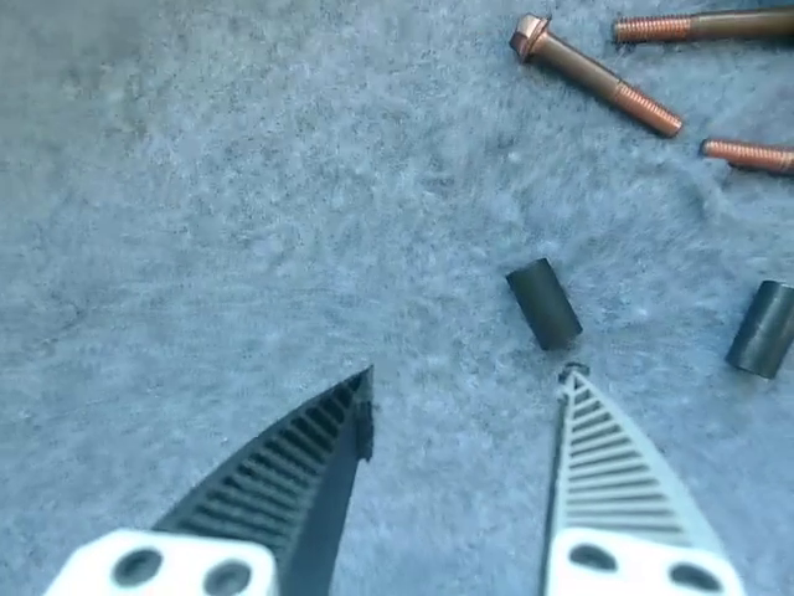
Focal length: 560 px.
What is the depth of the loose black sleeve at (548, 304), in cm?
21.4
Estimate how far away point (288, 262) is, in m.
0.251
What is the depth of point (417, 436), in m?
0.242
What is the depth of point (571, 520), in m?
0.083
